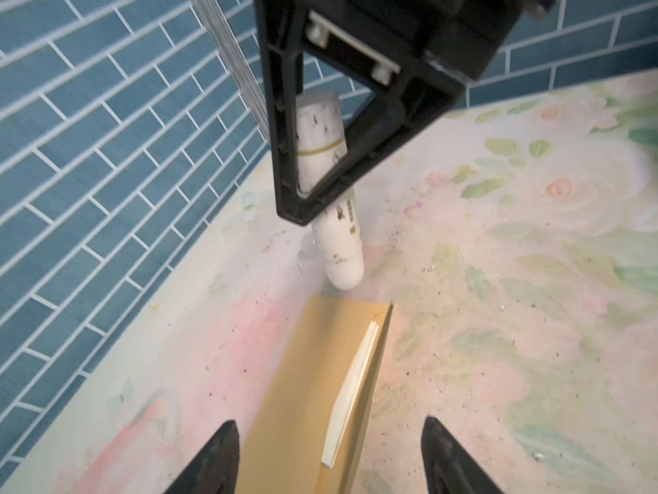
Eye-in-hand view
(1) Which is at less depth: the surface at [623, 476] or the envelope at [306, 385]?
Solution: The surface at [623, 476]
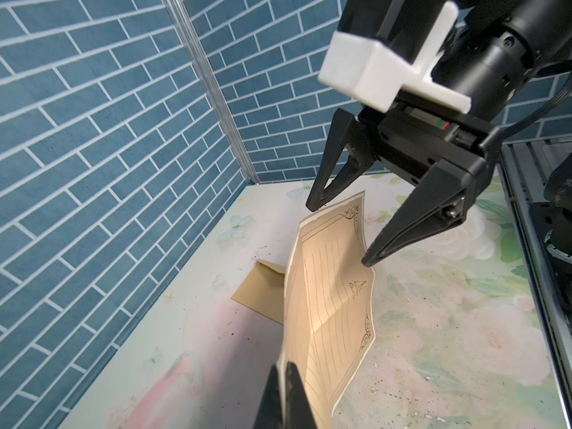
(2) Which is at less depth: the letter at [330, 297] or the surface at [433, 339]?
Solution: The letter at [330, 297]
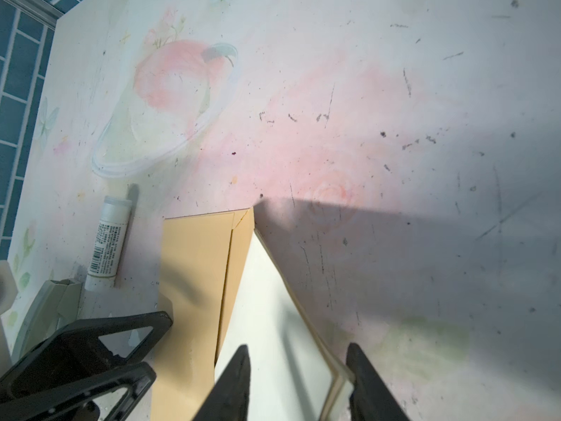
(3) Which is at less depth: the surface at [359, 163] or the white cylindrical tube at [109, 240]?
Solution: The surface at [359, 163]
